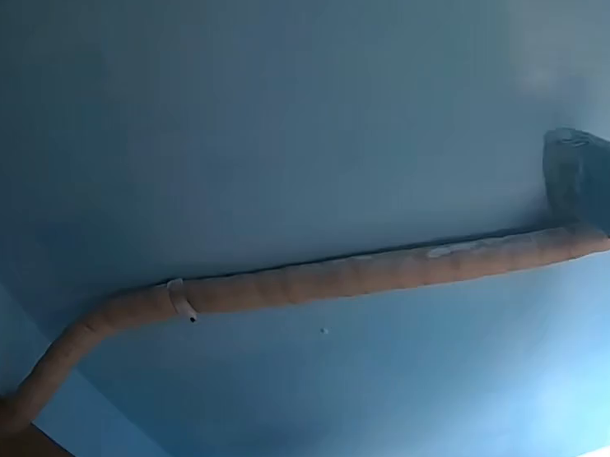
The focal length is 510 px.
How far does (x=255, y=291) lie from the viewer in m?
0.535

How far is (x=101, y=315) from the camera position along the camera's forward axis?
563 millimetres

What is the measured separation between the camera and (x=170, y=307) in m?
0.561

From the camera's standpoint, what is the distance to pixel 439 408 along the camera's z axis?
2.652 ft

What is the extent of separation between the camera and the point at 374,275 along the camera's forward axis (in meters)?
0.527

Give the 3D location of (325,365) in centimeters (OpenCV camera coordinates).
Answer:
(2.4, 20.2, 74.0)

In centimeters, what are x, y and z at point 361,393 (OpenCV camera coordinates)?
(8.0, 26.2, 78.1)

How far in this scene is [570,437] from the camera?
34.48 inches

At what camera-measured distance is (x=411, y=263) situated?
519 millimetres

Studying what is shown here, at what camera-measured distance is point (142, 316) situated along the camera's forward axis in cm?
56.4

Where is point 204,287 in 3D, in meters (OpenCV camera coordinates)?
(-0.113, 0.062, 0.549)

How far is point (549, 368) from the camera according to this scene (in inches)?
29.05
